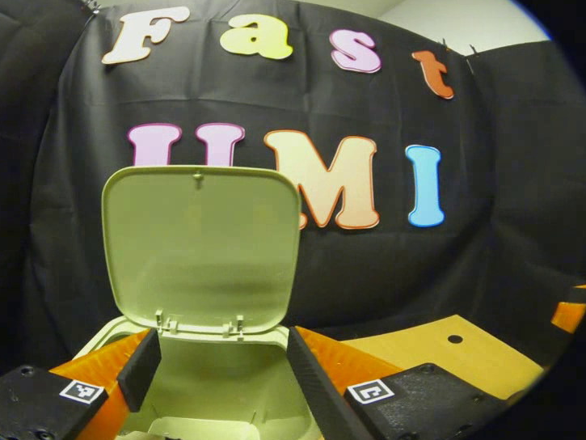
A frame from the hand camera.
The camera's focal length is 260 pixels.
> Where along the depth axis is point (320, 274), counting from the camera? Round it.
69 centimetres
> Using depth, how far is point (273, 317) from point (242, 34)? Round it.
84 centimetres
> Estimate the distance between the camera and point (273, 317). Round it.
25 centimetres
